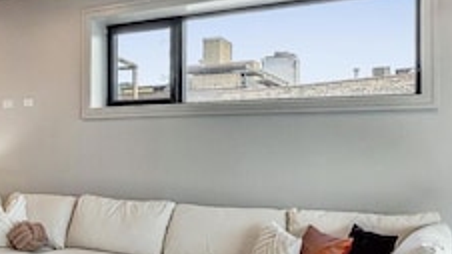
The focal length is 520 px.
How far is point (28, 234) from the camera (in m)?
3.951
